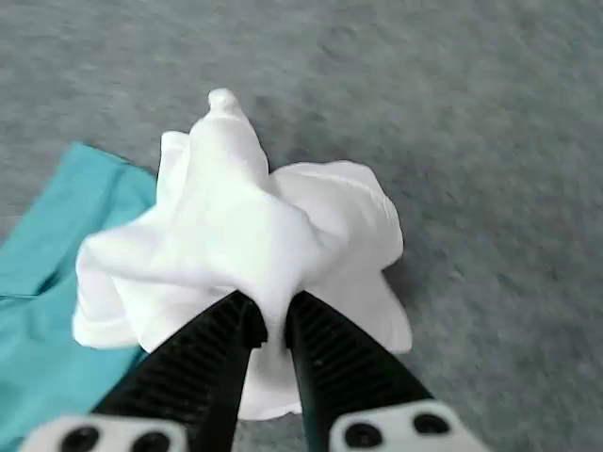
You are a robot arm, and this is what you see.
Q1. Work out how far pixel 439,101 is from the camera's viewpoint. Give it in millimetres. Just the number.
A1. 314

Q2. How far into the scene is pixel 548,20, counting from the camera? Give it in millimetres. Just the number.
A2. 313

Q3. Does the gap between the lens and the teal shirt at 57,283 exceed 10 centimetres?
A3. yes

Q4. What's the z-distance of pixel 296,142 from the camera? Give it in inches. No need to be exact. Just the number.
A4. 13

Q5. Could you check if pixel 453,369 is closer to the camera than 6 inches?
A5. no

